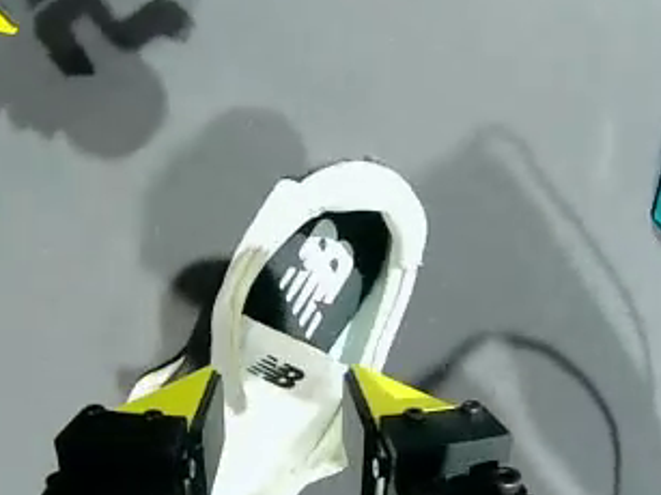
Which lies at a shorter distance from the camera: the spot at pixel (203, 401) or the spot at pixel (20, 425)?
The spot at pixel (203, 401).

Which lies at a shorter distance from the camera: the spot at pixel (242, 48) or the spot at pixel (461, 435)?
The spot at pixel (461, 435).

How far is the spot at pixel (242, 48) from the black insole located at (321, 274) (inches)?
About 6.3 in.

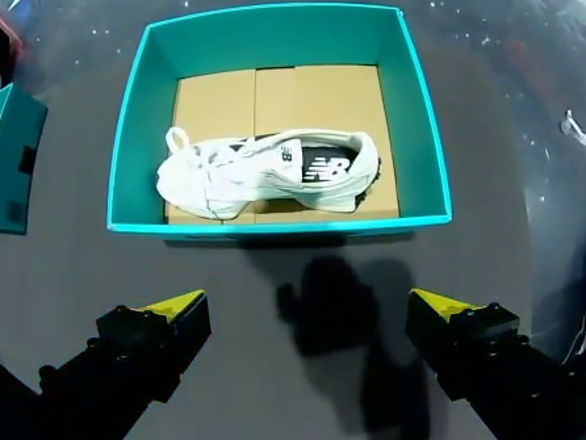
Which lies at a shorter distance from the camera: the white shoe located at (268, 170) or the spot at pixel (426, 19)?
The white shoe located at (268, 170).

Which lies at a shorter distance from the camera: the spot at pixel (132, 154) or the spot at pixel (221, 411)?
The spot at pixel (132, 154).

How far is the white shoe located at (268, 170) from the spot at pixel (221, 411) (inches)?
About 14.9 in.

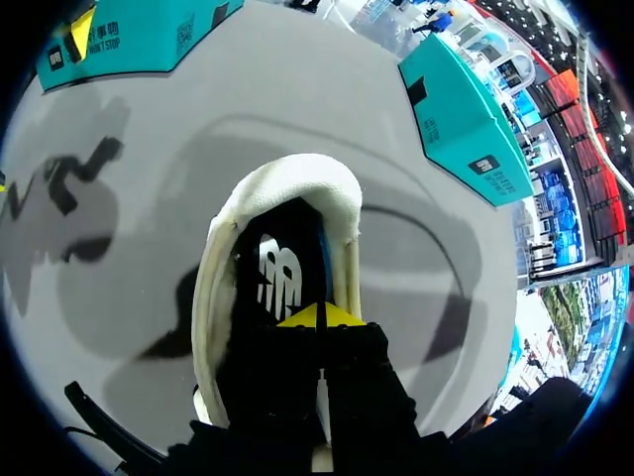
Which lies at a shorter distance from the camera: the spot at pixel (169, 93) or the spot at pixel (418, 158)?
The spot at pixel (169, 93).

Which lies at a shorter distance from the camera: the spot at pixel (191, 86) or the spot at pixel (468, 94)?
The spot at pixel (191, 86).

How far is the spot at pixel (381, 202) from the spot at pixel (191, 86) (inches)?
About 10.5 in.

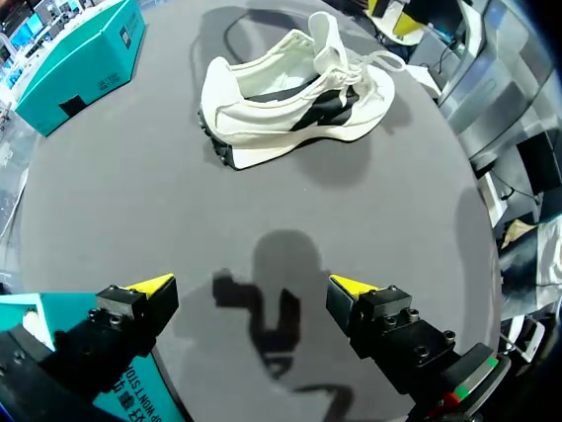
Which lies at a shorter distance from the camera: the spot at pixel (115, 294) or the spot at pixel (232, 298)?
The spot at pixel (115, 294).

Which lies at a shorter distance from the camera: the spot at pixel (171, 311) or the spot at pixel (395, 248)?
The spot at pixel (171, 311).

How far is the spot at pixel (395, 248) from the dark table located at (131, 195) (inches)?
About 13.8 in.

